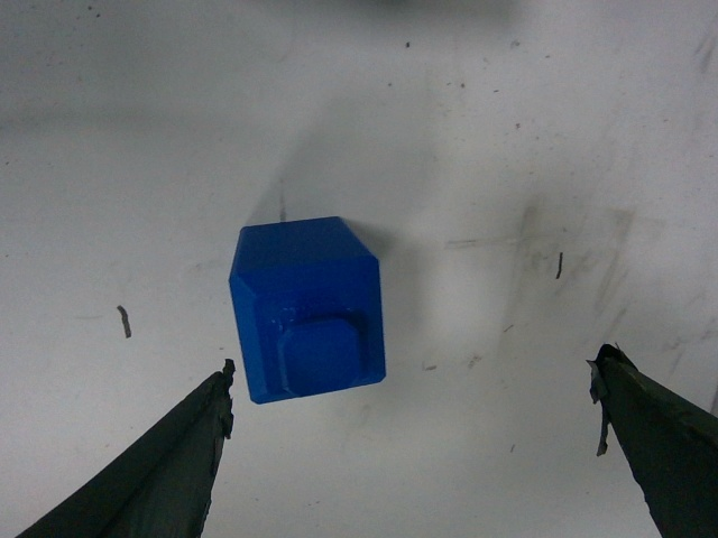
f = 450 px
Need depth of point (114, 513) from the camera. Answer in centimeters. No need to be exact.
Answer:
6
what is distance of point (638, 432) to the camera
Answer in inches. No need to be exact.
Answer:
3
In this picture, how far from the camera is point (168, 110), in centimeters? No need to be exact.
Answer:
17
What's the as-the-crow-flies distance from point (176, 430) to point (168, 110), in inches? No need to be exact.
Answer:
5
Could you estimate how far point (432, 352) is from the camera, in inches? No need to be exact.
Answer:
9
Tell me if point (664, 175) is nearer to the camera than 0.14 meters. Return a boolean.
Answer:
false
